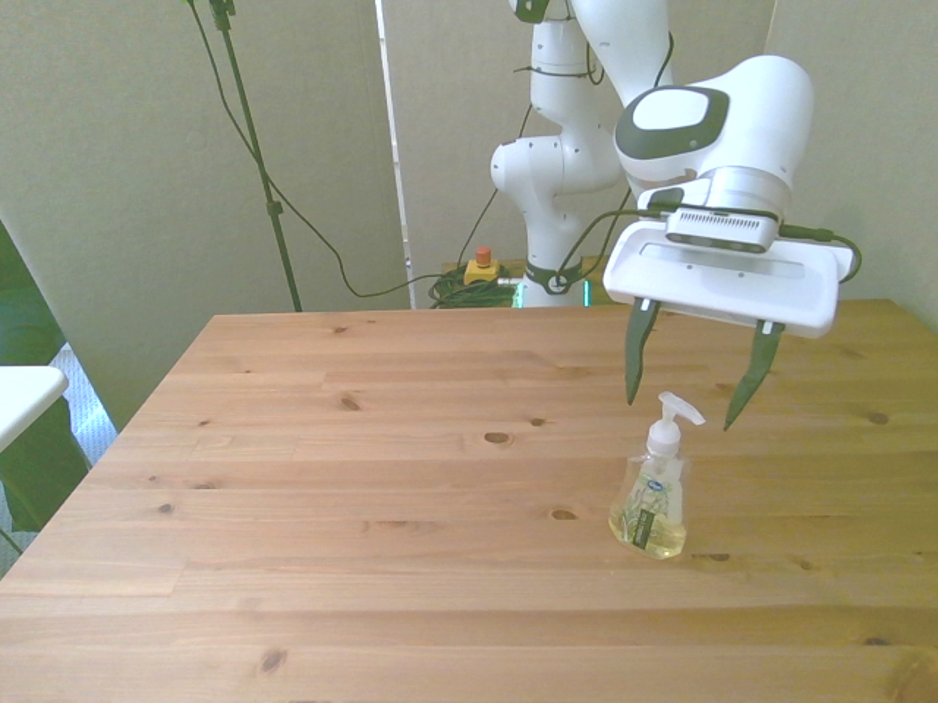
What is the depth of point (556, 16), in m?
0.82
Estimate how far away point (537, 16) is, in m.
0.82
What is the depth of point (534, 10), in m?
0.81
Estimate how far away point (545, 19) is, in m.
0.83
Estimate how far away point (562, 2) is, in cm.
79.5
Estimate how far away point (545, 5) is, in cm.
79.4
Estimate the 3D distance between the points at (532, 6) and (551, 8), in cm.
2.7
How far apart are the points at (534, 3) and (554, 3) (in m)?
0.03
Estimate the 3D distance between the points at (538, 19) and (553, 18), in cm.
2.1
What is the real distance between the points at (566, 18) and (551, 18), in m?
0.02
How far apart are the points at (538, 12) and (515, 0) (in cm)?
3.9
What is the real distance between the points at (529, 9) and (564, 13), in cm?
5.2
